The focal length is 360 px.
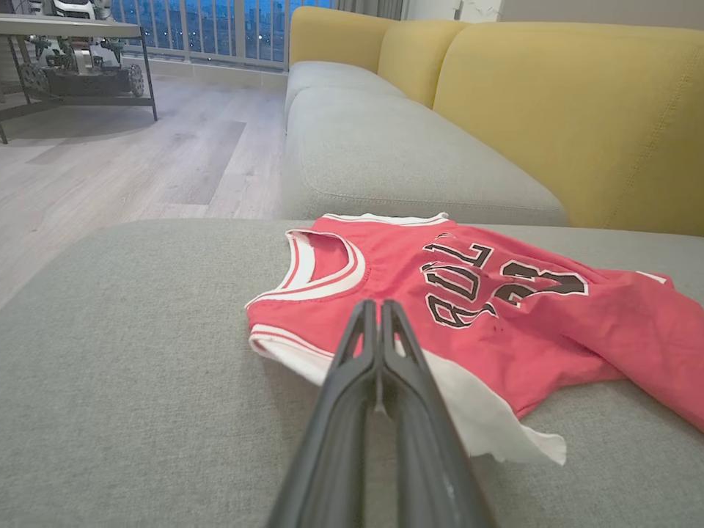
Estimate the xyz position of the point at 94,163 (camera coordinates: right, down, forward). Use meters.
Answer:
(-0.982, -0.383, 1.394)

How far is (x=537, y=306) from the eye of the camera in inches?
10.81

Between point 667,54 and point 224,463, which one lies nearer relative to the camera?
point 224,463

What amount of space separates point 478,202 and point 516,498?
54.8 centimetres

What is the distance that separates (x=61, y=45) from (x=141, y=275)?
255.9 cm

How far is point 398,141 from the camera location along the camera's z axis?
80.8 cm

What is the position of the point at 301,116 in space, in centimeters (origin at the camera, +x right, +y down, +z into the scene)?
(-14.8, -42.8, 104.2)

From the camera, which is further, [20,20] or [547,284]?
[20,20]

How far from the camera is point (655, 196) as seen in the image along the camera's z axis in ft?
2.115

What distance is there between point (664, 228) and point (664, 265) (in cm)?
37.9

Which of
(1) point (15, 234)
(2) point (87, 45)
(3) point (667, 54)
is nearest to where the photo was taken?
(3) point (667, 54)

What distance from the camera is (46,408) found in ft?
0.716

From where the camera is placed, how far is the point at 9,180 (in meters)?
1.224

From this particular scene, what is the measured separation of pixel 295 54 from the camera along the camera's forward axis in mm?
2375

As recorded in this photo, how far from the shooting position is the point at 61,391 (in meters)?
0.229

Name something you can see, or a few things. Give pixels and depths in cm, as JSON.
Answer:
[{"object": "low table", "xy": [39, 29], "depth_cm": 134.4}]

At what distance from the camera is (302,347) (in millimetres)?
195

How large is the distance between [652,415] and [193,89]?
3.118 meters
